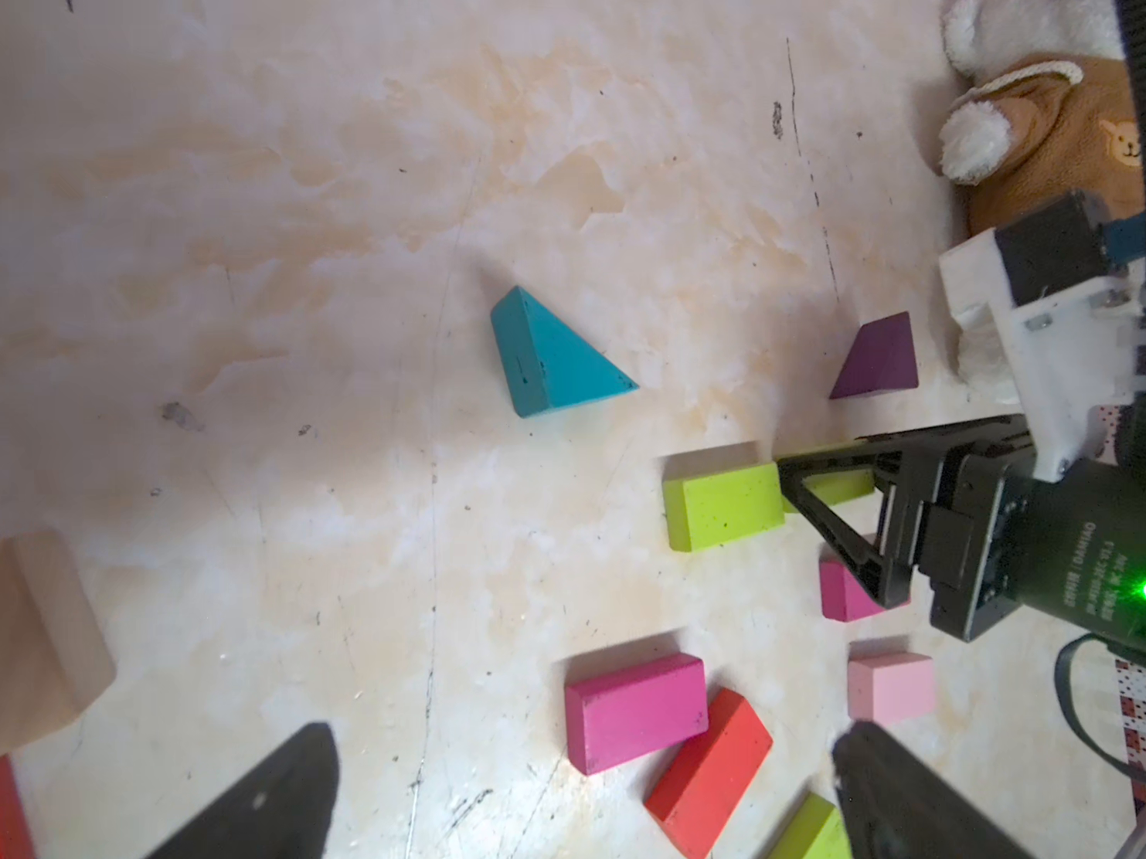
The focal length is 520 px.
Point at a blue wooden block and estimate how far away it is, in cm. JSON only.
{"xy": [559, 375], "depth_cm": 18.1}
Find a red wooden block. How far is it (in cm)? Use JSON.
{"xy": [694, 799], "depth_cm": 21.7}
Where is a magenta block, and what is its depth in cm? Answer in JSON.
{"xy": [637, 709], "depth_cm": 20.5}
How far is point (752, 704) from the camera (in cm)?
25.6
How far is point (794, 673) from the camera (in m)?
0.27
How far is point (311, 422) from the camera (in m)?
0.17
